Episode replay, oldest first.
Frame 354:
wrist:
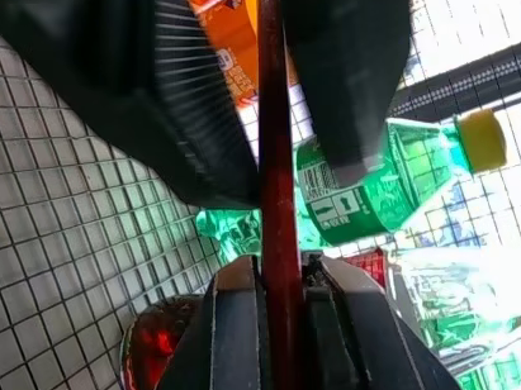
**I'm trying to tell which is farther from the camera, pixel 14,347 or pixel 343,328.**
pixel 14,347

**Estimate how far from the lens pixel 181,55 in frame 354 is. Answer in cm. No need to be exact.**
7

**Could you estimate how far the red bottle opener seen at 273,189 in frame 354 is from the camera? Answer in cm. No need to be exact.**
9

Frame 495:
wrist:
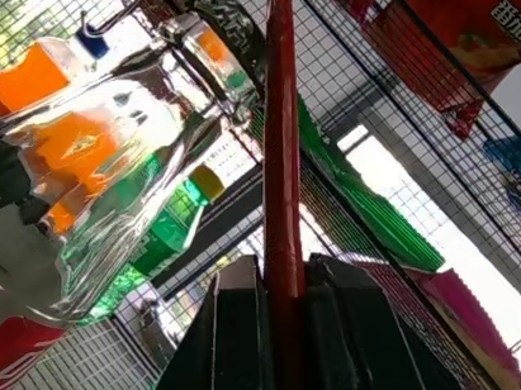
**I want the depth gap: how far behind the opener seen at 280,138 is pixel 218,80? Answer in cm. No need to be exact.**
3

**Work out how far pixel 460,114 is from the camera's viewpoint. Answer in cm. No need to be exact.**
47

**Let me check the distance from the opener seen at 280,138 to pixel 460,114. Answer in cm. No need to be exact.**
41

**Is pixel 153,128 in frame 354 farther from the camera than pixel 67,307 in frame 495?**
no

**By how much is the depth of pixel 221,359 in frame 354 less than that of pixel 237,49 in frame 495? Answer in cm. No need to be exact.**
6

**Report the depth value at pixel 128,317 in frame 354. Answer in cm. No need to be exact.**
21

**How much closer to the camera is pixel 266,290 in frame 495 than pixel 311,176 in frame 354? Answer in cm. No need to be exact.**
17

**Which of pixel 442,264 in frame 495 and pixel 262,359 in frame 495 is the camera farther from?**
pixel 442,264 in frame 495

